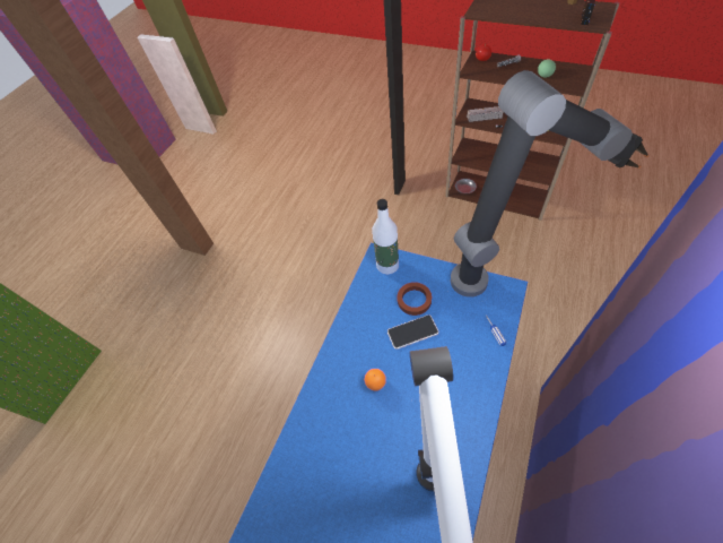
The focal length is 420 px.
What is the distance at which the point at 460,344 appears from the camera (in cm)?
122.6

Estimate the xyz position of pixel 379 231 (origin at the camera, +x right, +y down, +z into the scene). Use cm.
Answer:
(5.2, -11.8, 123.2)

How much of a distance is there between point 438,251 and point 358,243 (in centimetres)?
47.5

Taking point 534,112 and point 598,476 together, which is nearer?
point 534,112

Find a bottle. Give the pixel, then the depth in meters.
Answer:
(385, 240), 1.245 meters

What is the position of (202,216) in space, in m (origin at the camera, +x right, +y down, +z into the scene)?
(-1.052, -0.363, 2.769)

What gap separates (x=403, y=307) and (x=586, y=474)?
63.1 cm

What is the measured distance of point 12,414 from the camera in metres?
2.11

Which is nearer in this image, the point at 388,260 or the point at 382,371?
the point at 382,371

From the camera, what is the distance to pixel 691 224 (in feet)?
2.69

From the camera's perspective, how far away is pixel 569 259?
7.500 feet

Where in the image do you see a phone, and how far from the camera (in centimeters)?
(412, 332), 125.5 centimeters

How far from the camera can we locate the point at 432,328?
1255 millimetres

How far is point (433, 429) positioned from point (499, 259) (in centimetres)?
182.9

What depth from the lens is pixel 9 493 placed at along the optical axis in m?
1.90

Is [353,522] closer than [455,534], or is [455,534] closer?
[455,534]

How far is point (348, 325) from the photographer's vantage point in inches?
51.17

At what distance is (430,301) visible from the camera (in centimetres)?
128.9

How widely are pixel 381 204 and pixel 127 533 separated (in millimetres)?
1756
